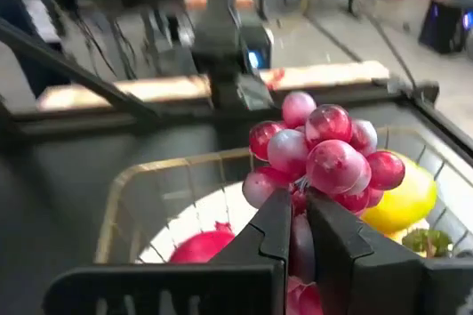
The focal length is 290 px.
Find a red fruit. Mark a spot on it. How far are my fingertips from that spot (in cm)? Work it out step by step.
Where the fingertips would meet: pixel (303, 202), depth ≈ 10.9 cm
Red fruit: pixel (262, 132), depth ≈ 13.1 cm
Forward = object depth - fingertip depth = 13.1 - 10.9 = 2.2 cm
Right of the fingertips ≈ -1.6 cm
Down from the fingertips ≈ -2.8 cm
Distance = √(forward² + right² + down²) = √(2.2² + (-1.6)² + (-2.8)²) = 3.9 cm
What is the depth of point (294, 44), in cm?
311.1
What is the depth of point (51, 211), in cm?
35.9
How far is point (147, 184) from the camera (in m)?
0.398
